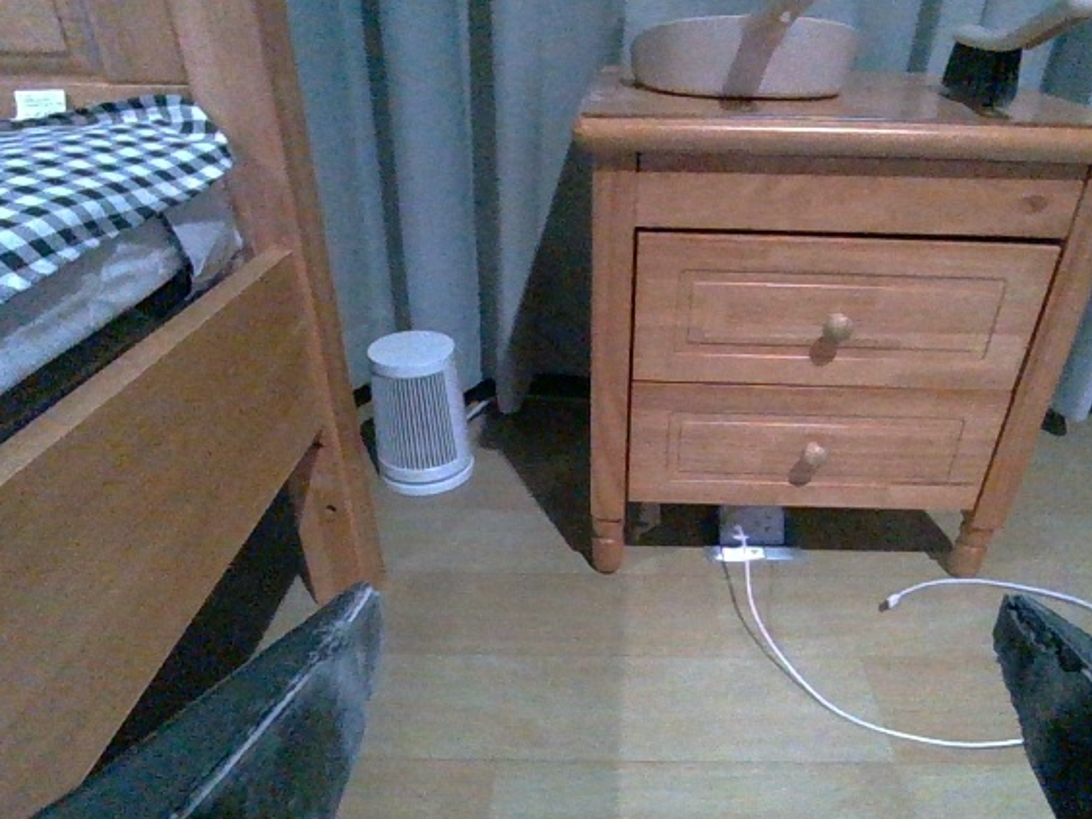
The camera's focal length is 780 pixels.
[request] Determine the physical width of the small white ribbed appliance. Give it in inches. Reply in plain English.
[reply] Looks like 4.4 inches.
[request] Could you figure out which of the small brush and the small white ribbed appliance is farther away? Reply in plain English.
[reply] The small white ribbed appliance lies farther out.
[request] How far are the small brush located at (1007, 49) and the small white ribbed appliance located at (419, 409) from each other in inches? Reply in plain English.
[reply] Roughly 28.6 inches.
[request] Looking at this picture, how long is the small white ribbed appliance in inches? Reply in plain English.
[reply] About 8.2 inches.
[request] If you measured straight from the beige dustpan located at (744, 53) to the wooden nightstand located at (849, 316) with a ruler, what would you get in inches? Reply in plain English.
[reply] approx 9.8 inches
